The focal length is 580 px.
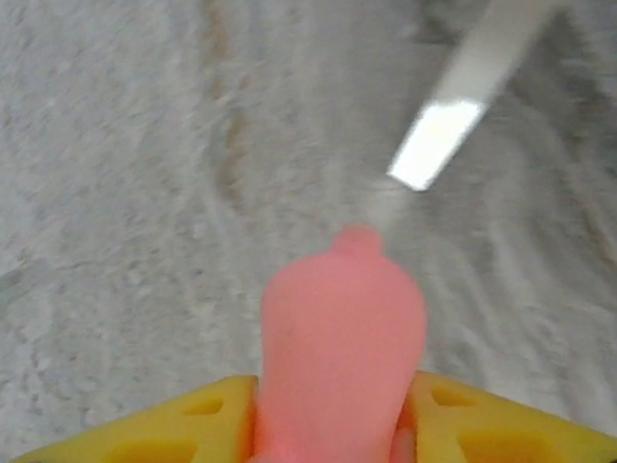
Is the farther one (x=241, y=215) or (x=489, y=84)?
(x=241, y=215)

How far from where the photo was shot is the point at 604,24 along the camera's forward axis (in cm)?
21.2

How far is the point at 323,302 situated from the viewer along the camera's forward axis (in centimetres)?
8.6

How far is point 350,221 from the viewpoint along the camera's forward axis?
6.88 inches

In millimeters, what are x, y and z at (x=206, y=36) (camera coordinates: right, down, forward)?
(-34, -66, 189)

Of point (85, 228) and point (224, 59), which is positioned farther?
point (224, 59)

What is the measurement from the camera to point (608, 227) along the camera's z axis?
0.605 feet

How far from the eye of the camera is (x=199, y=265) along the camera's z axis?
165mm

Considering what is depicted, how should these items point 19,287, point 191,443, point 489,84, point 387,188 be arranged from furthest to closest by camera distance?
point 387,188, point 19,287, point 489,84, point 191,443

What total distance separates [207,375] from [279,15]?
121 mm

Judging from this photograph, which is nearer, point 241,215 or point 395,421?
point 395,421

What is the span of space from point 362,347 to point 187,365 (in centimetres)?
8.5

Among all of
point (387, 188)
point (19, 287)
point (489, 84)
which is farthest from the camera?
point (387, 188)

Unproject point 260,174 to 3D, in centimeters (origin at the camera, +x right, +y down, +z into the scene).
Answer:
(-1.5, -1.8, 17.6)

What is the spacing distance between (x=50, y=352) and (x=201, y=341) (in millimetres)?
39

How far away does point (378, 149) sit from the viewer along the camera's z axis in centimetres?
18.3

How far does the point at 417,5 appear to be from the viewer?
0.204 m

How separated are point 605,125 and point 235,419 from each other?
0.581 feet

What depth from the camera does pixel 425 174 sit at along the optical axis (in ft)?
0.547

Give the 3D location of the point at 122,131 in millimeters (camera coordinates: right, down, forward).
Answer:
(-57, -31, 175)

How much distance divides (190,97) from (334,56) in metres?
0.051

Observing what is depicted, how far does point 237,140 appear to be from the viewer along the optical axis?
179 mm

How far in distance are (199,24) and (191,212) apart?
6.8 cm
